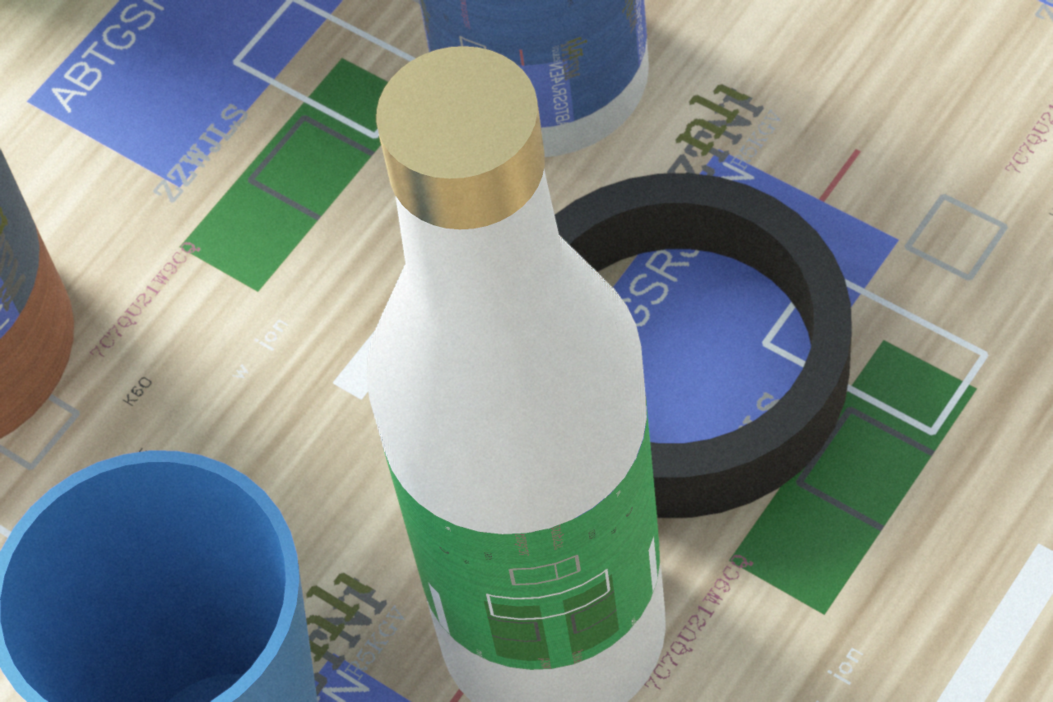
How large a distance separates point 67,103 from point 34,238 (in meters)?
0.091

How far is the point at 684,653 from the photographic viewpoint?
65.4 centimetres

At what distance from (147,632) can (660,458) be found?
5.50 inches

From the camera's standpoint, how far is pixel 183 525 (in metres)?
0.599

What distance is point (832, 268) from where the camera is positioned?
0.681m

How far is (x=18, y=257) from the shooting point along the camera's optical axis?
66.8 centimetres

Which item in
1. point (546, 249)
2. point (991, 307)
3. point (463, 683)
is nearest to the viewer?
point (546, 249)

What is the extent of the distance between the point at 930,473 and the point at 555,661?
128 millimetres

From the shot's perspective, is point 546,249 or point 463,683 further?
point 463,683

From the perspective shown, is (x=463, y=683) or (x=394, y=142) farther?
(x=463, y=683)

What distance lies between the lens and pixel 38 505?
574mm

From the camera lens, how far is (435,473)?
531 mm

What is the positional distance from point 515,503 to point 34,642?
12.6 cm

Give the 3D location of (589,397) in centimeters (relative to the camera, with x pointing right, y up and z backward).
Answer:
(1.3, -1.0, -52.2)

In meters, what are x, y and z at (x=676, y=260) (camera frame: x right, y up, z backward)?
(0.043, 0.026, -0.715)

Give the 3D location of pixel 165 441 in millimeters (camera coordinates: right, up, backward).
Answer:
(-101, -25, -700)

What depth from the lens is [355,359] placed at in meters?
0.708

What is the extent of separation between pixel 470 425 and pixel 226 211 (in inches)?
9.42

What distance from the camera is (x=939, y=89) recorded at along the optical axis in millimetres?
738

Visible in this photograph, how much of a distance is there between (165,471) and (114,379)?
0.448 feet

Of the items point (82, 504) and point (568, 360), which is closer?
point (568, 360)

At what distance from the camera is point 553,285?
502mm

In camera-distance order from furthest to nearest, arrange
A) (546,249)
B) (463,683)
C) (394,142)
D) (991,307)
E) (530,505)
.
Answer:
(991,307), (463,683), (530,505), (546,249), (394,142)
